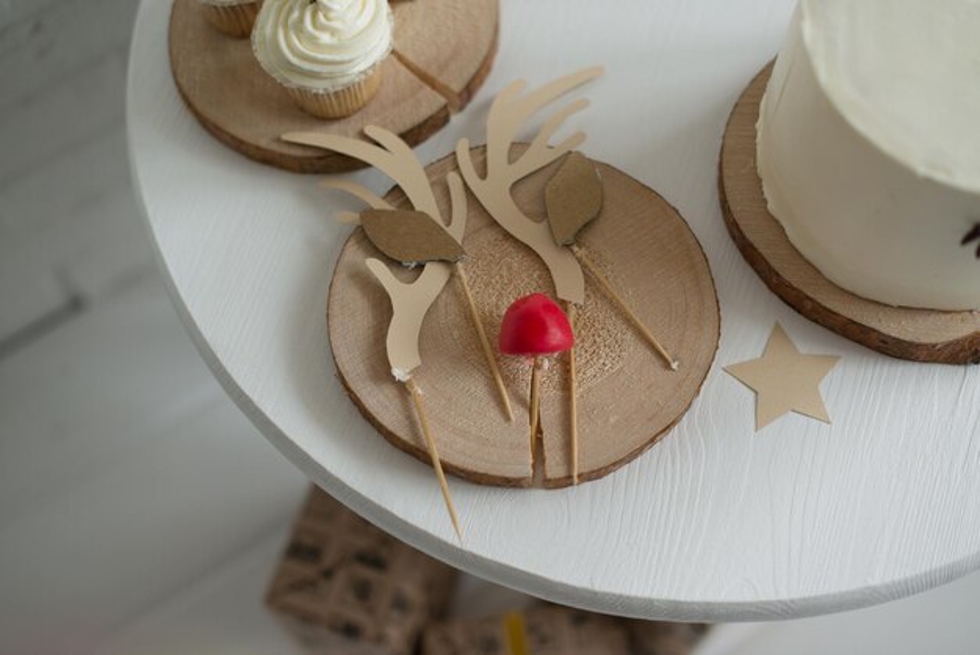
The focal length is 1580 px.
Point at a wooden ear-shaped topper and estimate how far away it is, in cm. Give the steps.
Position in the image: (410, 237)
Edge pixels: (360, 220), (465, 254)
Span in the image = √((465 - 360)² + (254 - 220)²) = 110 px
Actual span ≈ 5.9 cm
Distance = focal length · actual span / span in the image = 1580 · 5.9 / 110 = 84.7 cm
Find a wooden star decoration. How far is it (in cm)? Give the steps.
Position in the image: (785, 379)
Edge pixels: (733, 364), (822, 397)
Span in the image = √((822 - 733)² + (397 - 364)²) = 95 px
Actual span ≈ 4.9 cm
Distance = focal length · actual span / span in the image = 1580 · 4.9 / 95 = 81.5 cm
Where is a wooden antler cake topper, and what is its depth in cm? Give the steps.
Position in the image: (414, 249)
Edge pixels: (379, 127), (461, 538)
Span in the image = √((461 - 379)² + (538 - 127)²) = 419 px
Actual span ≈ 22.1 cm
Distance = focal length · actual span / span in the image = 1580 · 22.1 / 419 = 83.3 cm
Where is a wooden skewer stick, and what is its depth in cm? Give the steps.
Position in the image: (573, 401)
Edge pixels: (570, 303), (575, 483)
Span in the image = √((575 - 570)² + (483 - 303)²) = 180 px
Actual span ≈ 9.0 cm
Distance = focal length · actual span / span in the image = 1580 · 9.0 / 180 = 79.0 cm
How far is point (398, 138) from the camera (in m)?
0.868
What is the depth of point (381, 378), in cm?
81.2
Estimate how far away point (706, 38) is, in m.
0.910
